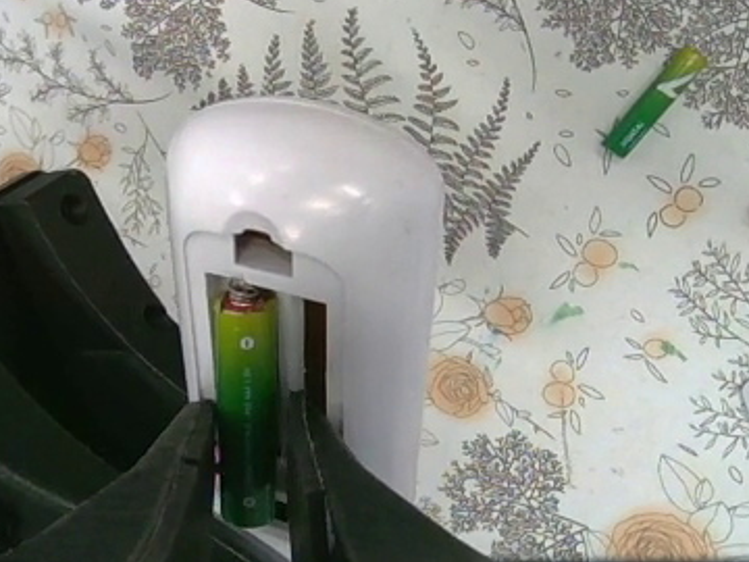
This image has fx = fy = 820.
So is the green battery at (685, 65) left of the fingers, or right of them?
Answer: Right
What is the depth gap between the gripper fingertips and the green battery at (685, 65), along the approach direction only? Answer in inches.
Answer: About 6.7 in
